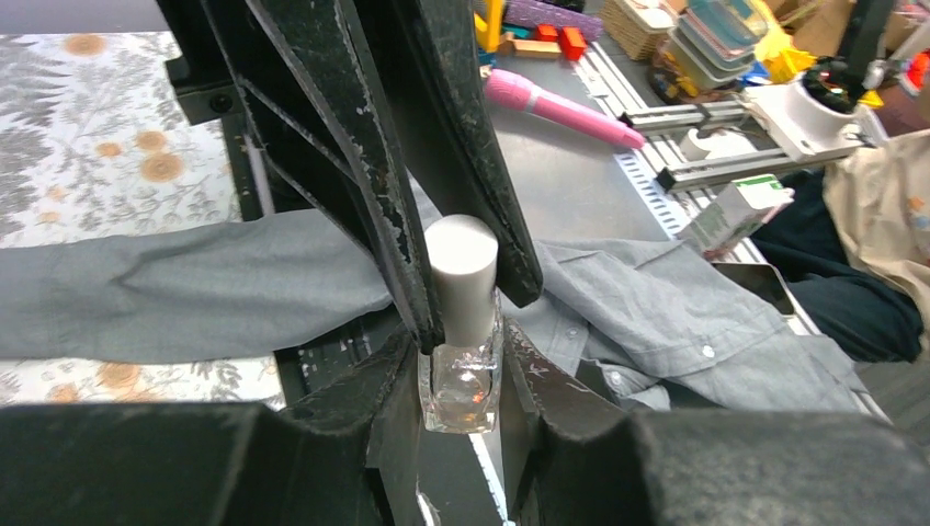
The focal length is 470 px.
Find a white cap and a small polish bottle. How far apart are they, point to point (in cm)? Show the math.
White cap: at (460, 236), depth: about 9.5 cm
Small polish bottle: at (460, 372), depth: about 11.4 cm
Offset in the image plane: about 3.2 cm
Depth offset = 11.4 - 9.5 = 1.9 cm
Distance = sqrt(offset in the image plane^2 + depth offset^2) = sqrt(3.2^2 + 1.9^2) = 3.7 cm
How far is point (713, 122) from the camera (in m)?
0.738
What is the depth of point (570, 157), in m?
0.641
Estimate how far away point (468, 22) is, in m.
0.087
